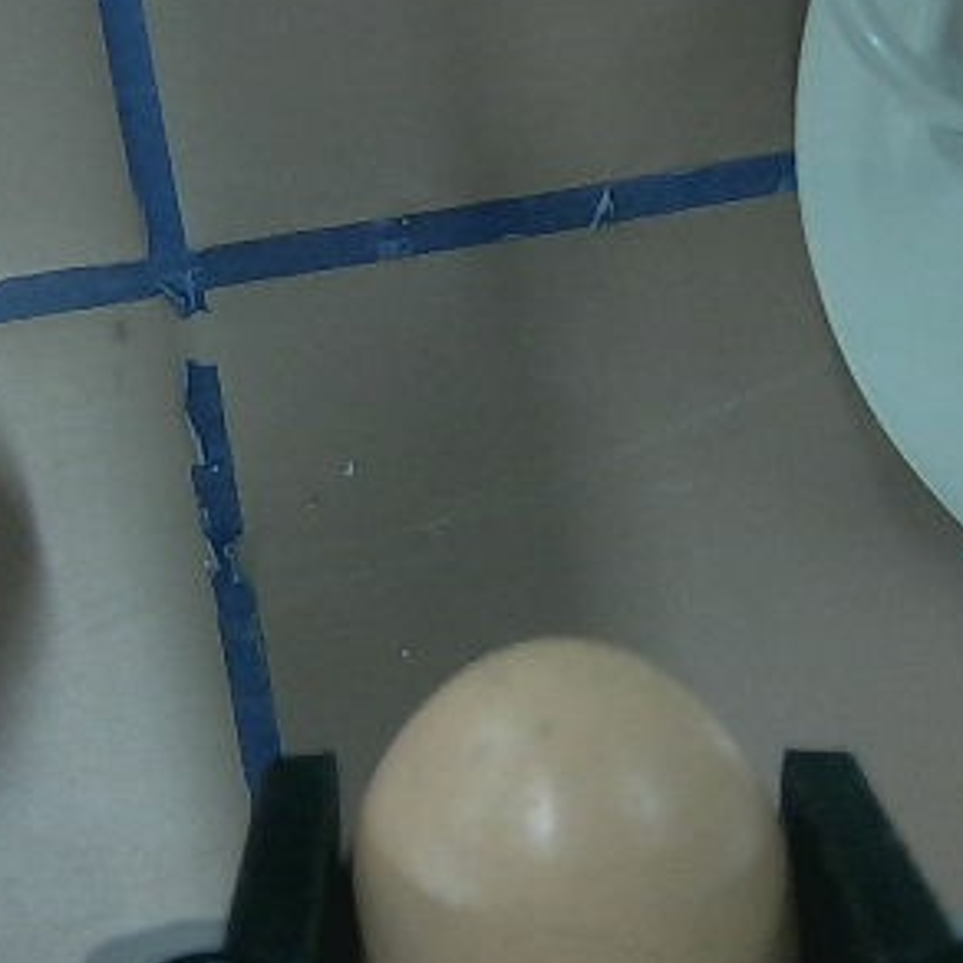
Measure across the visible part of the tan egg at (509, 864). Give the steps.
Physical size ≈ 3.9 cm
Endpoints: (354, 864), (783, 864)
Size in the image = 783 - 354 = 429 px
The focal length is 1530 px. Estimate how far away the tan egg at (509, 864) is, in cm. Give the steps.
Distance from the camera = focal length × physical size / size in the image = 1530 × 3.9 / 429 = 13.9 cm
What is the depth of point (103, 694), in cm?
37.1
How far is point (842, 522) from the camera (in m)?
0.39
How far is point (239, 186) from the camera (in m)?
0.36
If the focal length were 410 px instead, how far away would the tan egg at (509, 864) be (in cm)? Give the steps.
Distance from the camera = focal length × physical size / size in the image = 410 × 3.9 / 429 = 3.7 cm
